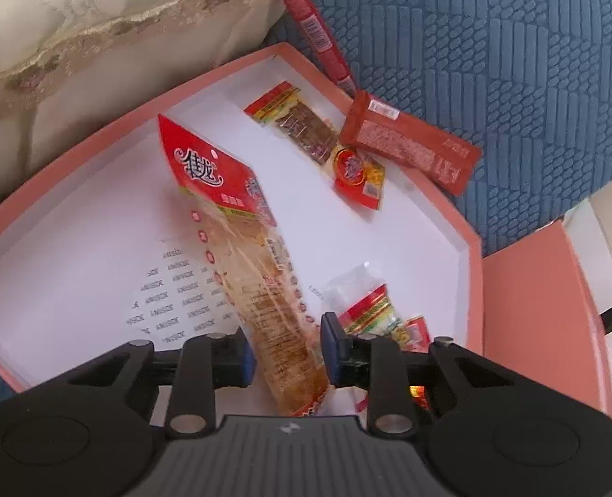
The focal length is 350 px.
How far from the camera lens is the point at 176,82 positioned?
205mm

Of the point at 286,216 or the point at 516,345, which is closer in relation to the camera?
the point at 286,216

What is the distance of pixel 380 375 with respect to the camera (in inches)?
3.22

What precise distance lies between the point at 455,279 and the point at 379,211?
0.124m

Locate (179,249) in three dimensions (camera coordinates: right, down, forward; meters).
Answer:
(-0.070, 0.001, 0.188)

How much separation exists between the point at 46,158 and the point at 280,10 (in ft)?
0.743

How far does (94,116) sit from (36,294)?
94mm

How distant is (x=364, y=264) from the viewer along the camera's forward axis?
11.02 inches

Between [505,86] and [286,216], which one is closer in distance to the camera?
[286,216]

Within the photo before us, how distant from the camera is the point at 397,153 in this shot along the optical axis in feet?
1.094

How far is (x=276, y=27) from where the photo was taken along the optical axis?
0.289 m

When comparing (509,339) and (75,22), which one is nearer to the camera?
(75,22)

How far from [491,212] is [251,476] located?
15.29 inches

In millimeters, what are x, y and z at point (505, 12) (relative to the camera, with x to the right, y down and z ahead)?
(185, -214, 229)

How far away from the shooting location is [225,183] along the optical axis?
179mm

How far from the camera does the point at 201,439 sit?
0.181 ft

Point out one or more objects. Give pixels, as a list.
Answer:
- long snack bag (246,245)

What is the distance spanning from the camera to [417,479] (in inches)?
1.81
